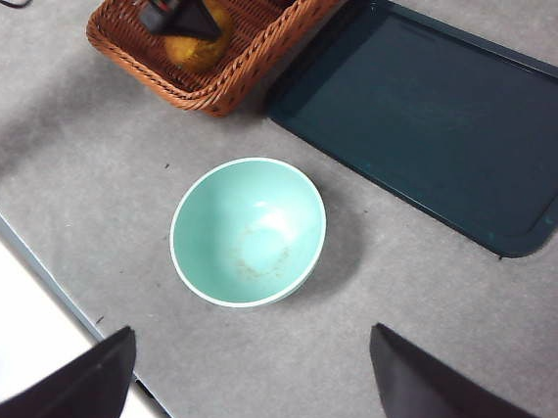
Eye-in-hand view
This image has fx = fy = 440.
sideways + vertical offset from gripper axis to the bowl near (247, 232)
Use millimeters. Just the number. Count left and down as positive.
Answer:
(5, 66)
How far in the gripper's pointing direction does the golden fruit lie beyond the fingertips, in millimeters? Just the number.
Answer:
352
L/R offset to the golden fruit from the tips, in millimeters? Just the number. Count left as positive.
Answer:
51
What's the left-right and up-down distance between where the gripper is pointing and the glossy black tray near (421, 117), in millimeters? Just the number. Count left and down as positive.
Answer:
(-144, -27)
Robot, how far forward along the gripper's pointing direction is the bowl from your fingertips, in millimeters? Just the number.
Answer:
253
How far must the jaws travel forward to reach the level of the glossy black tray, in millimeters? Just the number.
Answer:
284
